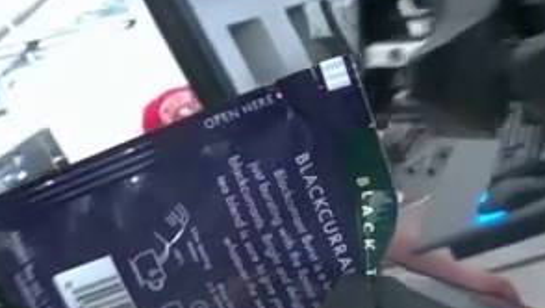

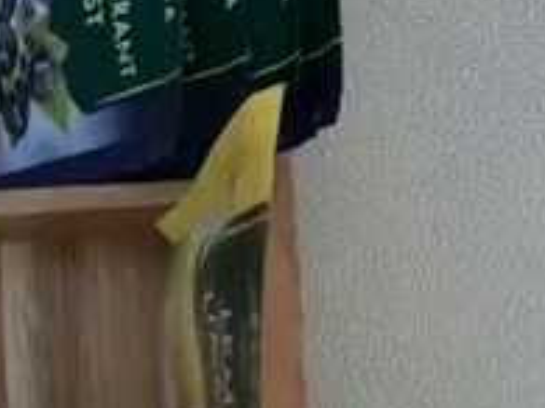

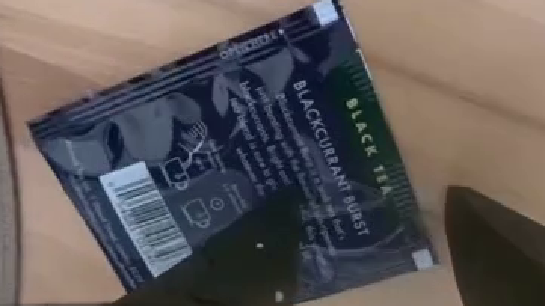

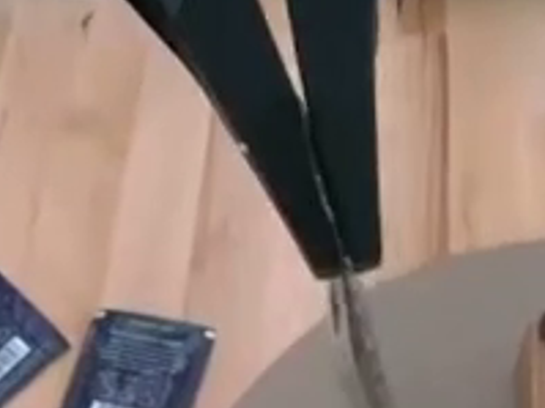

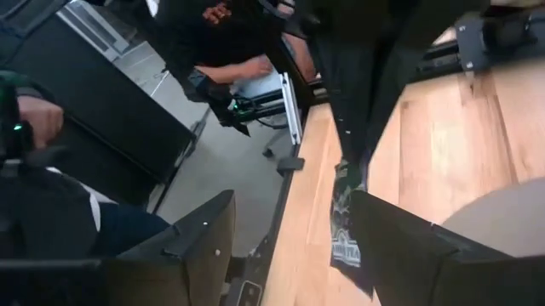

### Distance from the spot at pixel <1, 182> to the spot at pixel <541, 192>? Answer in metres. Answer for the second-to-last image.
0.3 meters

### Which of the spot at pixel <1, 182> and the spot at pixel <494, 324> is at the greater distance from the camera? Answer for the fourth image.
The spot at pixel <1, 182>

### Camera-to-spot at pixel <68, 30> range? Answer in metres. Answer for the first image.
4.6 meters

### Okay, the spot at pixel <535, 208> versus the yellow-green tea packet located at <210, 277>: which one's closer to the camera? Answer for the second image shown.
The yellow-green tea packet located at <210, 277>

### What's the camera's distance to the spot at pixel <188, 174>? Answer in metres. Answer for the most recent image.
2.4 meters

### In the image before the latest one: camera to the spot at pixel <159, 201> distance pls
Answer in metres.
0.5 meters

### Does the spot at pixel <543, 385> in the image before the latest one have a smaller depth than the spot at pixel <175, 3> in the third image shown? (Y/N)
N

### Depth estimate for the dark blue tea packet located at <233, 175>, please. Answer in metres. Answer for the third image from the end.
0.1 meters

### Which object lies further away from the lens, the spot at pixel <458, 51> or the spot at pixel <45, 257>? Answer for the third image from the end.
The spot at pixel <45, 257>

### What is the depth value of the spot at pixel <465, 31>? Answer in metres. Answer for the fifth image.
0.5 meters

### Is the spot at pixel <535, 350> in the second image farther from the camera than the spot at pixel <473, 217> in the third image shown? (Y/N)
Y

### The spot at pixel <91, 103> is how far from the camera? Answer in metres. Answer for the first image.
4.6 meters

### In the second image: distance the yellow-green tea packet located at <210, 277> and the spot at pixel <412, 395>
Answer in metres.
0.1 meters

